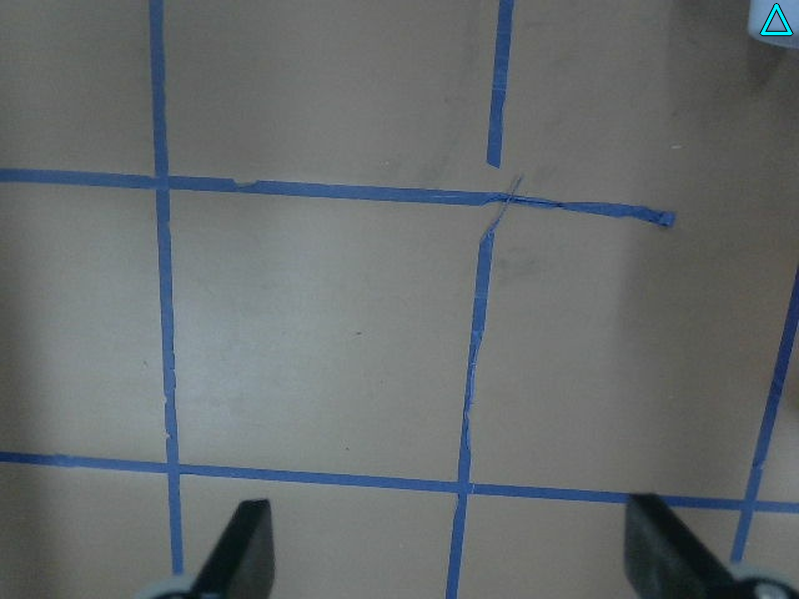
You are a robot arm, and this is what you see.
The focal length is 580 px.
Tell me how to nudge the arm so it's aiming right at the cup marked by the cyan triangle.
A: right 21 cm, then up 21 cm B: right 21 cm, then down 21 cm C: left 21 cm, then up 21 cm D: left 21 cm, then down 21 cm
A
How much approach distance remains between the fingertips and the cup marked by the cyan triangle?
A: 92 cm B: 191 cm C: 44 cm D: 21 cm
D
